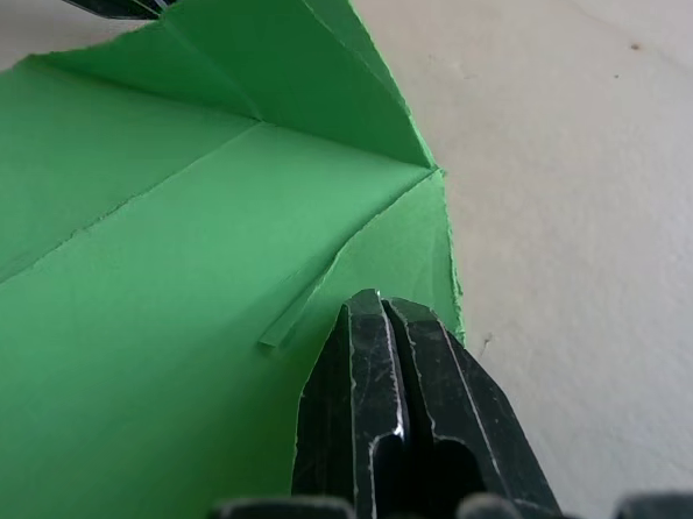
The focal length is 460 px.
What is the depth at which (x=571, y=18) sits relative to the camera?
0.570ft

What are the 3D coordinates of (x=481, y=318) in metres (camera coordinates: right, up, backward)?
(0.032, -0.014, -0.107)

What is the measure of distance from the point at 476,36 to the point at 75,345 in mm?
160

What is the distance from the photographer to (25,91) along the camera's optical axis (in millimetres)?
138

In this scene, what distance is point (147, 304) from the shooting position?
0.106m

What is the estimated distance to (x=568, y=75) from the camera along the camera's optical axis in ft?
0.509

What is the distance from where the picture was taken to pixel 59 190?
122mm

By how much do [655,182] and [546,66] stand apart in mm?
55

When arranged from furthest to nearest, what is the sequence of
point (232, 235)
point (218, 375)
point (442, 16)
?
point (442, 16)
point (232, 235)
point (218, 375)

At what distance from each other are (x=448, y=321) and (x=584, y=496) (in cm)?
4.3

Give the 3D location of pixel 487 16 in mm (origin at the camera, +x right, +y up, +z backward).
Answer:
(54, 93, -171)

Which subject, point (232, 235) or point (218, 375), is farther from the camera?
point (232, 235)

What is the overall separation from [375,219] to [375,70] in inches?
1.52

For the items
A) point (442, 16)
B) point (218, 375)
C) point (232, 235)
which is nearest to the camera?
point (218, 375)

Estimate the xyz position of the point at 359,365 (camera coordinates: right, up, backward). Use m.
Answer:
(0.002, -0.016, -0.067)

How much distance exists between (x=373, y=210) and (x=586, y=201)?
61 millimetres

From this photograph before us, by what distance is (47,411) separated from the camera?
92 mm

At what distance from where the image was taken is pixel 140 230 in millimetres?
117

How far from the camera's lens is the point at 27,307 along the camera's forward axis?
104 millimetres

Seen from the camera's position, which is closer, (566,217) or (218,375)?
(218,375)

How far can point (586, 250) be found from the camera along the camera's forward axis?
0.119 meters

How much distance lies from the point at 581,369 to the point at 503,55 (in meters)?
0.113

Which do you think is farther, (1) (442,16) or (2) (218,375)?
(1) (442,16)
